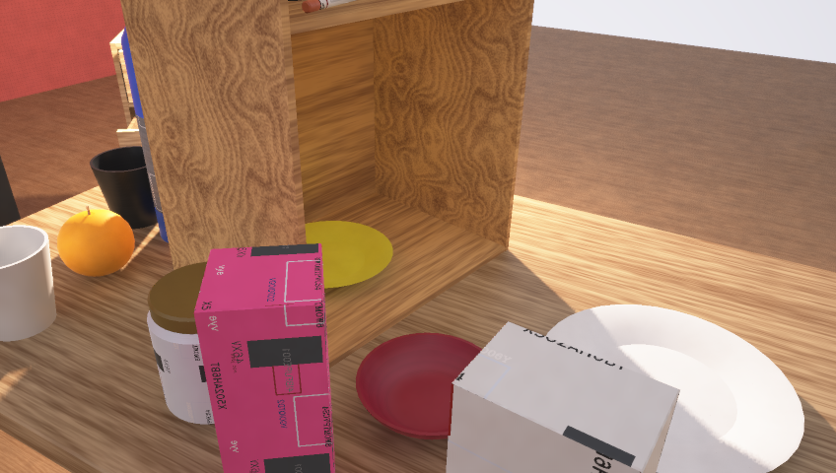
Query: the bowl at (413,382) further than 30 centimetres from cam
Result: yes
Query: The cup at (125,185) and the box at (267,358): which is further from the camera?
Result: That would be the cup.
Query: The bowl at (413,382) is how far from the plate at (713,378)?
Result: Close to 26.8 centimetres.
Query: What's the front-to-back distance from point (690,466) to point (324,185), relative to the camera?
Result: About 32.9 centimetres further away.
Query: How far away does the plate at (713,378) sit from the point where this was shot?
Result: Close to 57.5 centimetres.
Query: Any idea how far the box at (267,358) is from the cup at (125,185)?
Result: Around 49.0 centimetres, point to point.
